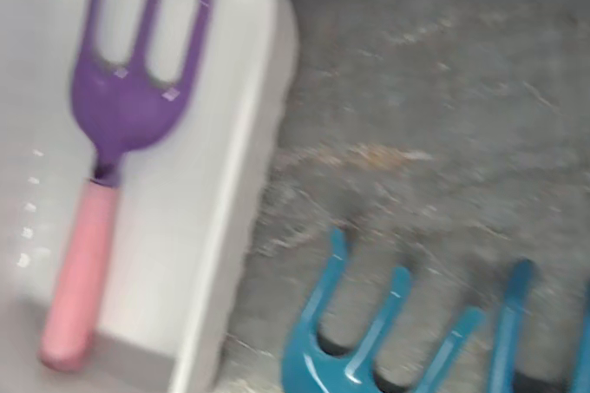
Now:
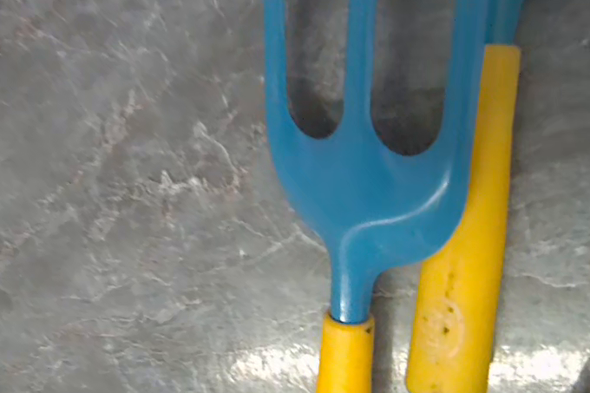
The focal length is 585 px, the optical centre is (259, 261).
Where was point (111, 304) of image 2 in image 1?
out of view
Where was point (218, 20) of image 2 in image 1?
out of view
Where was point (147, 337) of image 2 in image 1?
out of view
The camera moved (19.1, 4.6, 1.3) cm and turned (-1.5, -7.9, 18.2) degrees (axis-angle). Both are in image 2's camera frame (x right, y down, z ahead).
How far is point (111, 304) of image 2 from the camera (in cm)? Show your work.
Same point in image 1: out of view, so can't triangulate
Depth by eye ≈ 26.1 cm
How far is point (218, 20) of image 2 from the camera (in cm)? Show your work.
Same point in image 1: out of view, so can't triangulate
Depth by eye ≈ 20.5 cm
